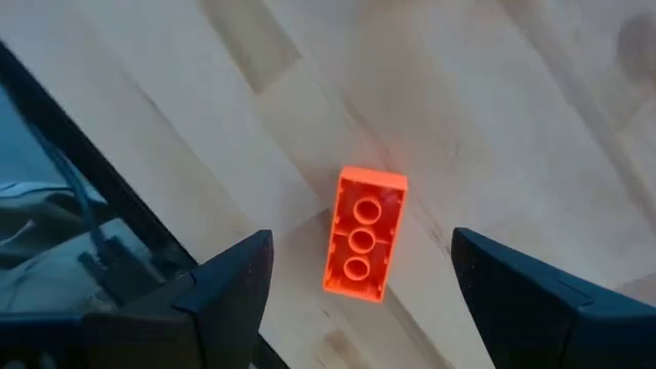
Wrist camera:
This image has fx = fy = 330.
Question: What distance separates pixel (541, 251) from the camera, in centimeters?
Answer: About 17.2 cm.

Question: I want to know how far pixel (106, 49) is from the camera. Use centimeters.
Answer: About 17.9 cm.

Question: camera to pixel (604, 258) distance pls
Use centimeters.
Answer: About 16.7 cm.

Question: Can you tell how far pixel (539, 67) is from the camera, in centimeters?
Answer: About 14.5 cm.

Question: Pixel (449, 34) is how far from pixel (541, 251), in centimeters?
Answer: About 11.9 cm.

